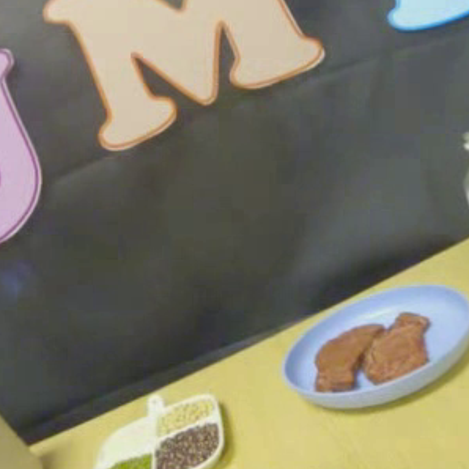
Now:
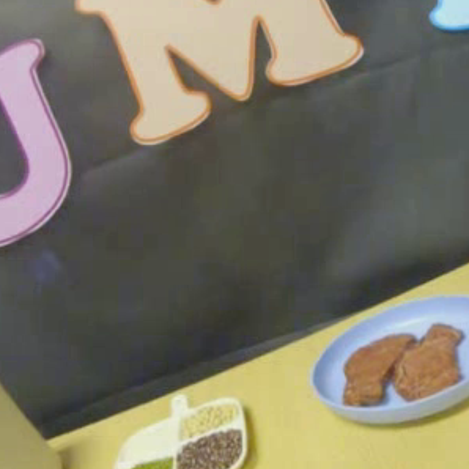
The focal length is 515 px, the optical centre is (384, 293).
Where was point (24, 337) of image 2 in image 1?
[0, 344]
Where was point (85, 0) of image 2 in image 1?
[53, 10]
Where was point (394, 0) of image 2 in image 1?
[353, 3]
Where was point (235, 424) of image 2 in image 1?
[211, 418]
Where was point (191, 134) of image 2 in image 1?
[157, 139]
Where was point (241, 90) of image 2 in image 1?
[206, 94]
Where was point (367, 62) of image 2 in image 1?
[328, 64]
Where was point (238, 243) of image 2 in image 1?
[206, 244]
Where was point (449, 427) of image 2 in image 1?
[419, 408]
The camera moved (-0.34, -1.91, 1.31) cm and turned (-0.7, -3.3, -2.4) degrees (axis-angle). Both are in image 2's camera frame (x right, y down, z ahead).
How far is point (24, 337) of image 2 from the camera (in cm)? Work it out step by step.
In image 1: (0, 344)
Lens distortion: too large to triangulate
Estimated depth ≈ 68.0 cm
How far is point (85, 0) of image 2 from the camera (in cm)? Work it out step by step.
In image 1: (53, 10)
Lens distortion: too large to triangulate
Estimated depth ≈ 54.5 cm
